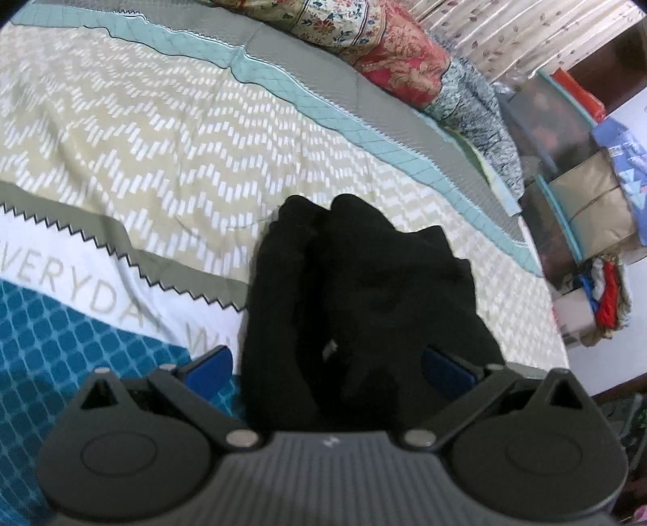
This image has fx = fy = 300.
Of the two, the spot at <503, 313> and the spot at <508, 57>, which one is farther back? the spot at <508, 57>
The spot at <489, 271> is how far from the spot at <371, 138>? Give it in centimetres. 28.5 centimeters
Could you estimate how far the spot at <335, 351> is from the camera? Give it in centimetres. 15.8 centimeters
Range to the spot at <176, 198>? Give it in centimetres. 18.0 centimeters
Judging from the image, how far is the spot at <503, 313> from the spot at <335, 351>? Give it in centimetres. 37.4 centimeters
